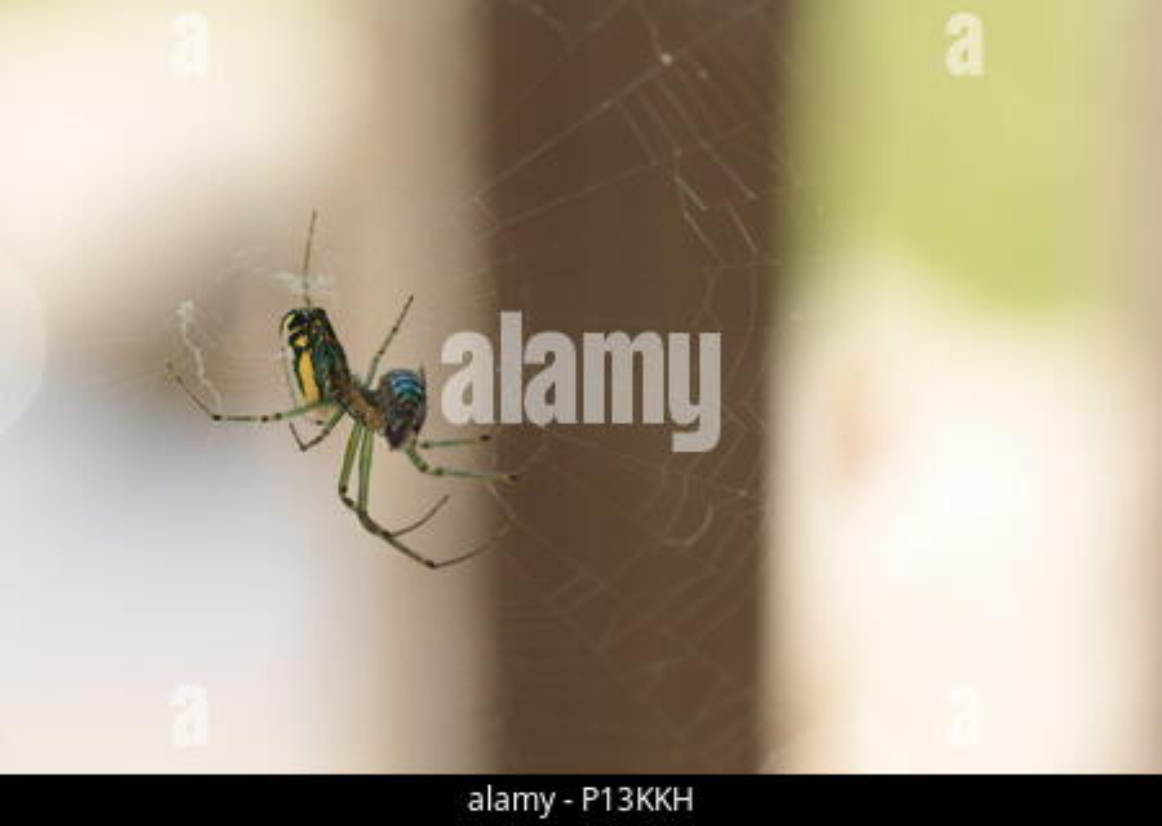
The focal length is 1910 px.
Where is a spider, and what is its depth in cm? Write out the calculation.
Location: (362, 409)
Endpoints: (282, 318), (479, 551)
Size in the image = √((479 - 282)² + (551 - 318)²) = 305 px
Actual size ≈ 1.4 cm
Depth = focal length × actual size / size in the image = 1910 × 1.4 / 305 = 8.8 cm
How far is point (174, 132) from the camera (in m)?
0.079
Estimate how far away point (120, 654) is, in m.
0.081
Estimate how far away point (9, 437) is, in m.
0.080
